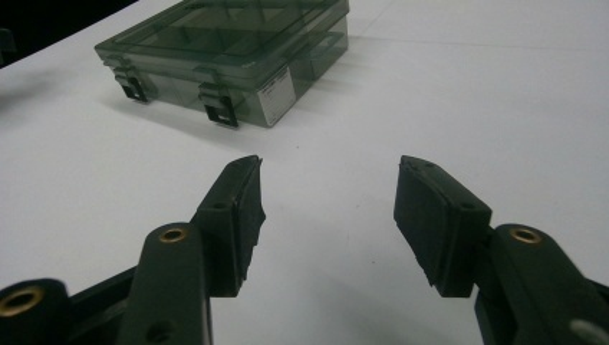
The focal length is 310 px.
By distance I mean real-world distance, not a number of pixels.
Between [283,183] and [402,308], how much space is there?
0.305 feet

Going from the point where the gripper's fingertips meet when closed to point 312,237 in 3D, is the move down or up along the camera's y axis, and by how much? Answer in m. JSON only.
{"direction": "down", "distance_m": 0.026}

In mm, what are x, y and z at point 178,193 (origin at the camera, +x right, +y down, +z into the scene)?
(-79, 13, 197)

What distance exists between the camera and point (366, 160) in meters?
0.18

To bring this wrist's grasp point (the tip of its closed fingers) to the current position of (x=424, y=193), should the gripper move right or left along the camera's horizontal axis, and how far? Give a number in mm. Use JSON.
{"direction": "right", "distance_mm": 23}

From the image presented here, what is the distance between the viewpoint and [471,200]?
7.4cm

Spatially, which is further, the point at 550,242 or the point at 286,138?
the point at 286,138

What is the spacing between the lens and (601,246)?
0.13 meters

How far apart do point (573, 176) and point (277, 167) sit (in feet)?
0.51

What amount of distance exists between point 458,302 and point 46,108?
41.0 cm

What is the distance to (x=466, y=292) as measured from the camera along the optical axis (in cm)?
7.7

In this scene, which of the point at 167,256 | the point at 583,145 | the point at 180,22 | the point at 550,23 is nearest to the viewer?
the point at 167,256

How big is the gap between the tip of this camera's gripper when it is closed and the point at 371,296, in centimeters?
5.3

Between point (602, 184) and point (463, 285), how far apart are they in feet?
0.41

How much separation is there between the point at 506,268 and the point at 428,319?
2.80 inches

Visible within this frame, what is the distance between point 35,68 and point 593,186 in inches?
23.79

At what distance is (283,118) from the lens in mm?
230

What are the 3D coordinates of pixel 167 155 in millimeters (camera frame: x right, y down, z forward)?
(-100, -12, 227)

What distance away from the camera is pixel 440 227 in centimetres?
7.6

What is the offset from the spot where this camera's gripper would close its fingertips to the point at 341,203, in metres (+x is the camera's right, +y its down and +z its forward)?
(0.011, 0.010, 0.055)

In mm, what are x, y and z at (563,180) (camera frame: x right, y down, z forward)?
(127, 4, 151)

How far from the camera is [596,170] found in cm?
15.1

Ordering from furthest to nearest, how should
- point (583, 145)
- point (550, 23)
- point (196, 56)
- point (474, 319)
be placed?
1. point (550, 23)
2. point (196, 56)
3. point (583, 145)
4. point (474, 319)

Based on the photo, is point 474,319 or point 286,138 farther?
point 286,138

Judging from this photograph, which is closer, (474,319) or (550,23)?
(474,319)

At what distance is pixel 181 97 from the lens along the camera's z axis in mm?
260

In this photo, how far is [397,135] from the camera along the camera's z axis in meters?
0.20
